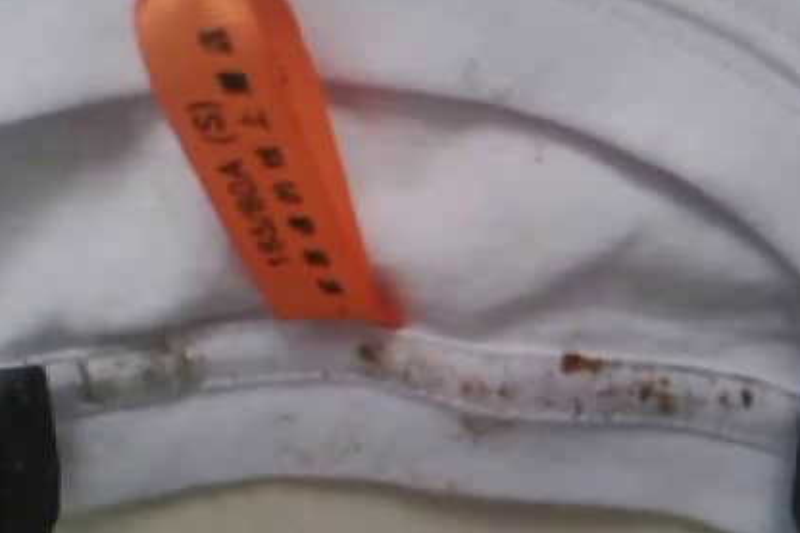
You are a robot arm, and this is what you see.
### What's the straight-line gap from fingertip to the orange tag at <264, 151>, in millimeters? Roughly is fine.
Roughly 42 mm

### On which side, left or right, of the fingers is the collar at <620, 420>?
Right

